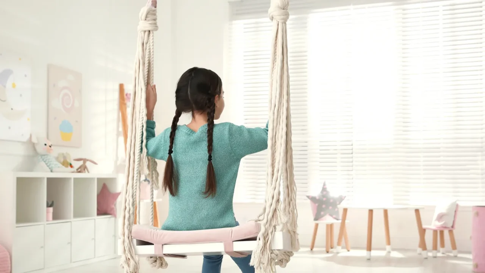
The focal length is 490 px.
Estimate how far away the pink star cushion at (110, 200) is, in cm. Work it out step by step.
Opposite edges: (105, 183), (105, 214)
True size: about 29.2 cm
Size in pixels = 214 - 183 = 31 px
Depth = focal length * true size / size in pixels = 490 * 29.2 / 31 = 461.5 cm
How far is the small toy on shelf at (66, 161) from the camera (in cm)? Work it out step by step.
Opposite edges: (56, 159), (71, 159)
True size: about 13.0 cm
Size in pixels = 71 - 56 = 15 px
Depth = focal length * true size / size in pixels = 490 * 13.0 / 15 = 424.7 cm
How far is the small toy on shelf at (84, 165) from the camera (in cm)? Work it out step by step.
Opposite edges: (73, 159), (97, 164)
True size: about 21.9 cm
Size in pixels = sqrt((97 - 73)^2 + (164 - 159)^2) = 25 px
Depth = focal length * true size / size in pixels = 490 * 21.9 / 25 = 429.2 cm
